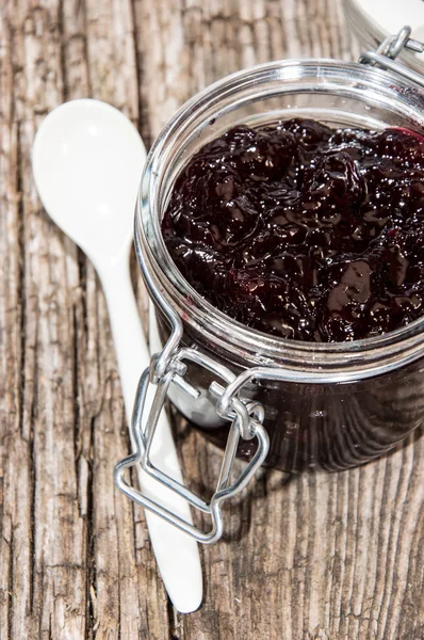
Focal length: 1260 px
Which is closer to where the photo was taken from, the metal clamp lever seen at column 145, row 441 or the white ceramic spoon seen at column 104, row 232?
the metal clamp lever
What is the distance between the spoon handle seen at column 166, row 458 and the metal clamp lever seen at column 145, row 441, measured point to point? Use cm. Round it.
about 4 centimeters
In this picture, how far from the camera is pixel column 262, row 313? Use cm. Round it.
about 27 centimeters
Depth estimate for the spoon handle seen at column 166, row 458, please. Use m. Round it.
about 0.31 meters
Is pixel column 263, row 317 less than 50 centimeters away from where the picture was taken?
yes
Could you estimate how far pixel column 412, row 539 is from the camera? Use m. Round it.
about 0.31 meters
